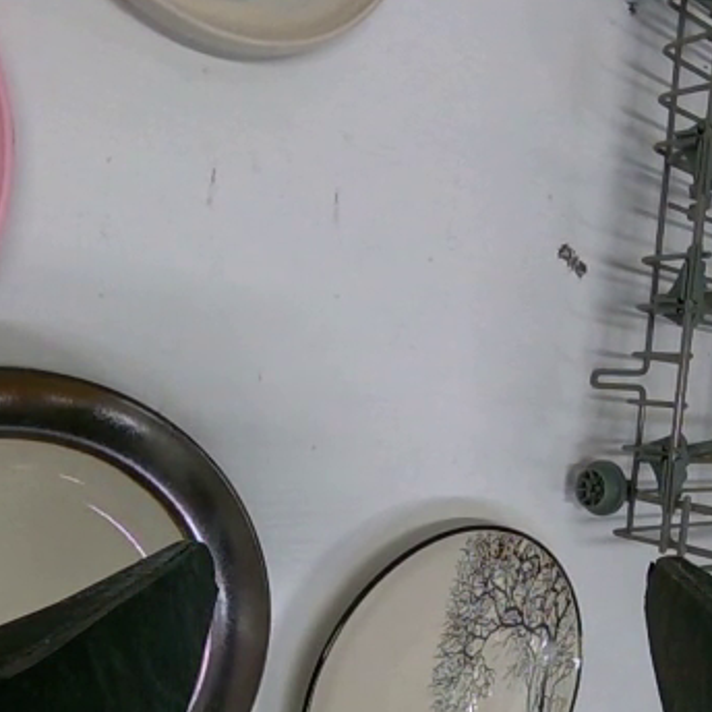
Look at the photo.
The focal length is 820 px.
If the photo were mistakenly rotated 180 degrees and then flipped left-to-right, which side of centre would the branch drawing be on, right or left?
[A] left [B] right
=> [B] right
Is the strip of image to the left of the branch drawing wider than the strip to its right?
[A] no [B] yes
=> [B] yes
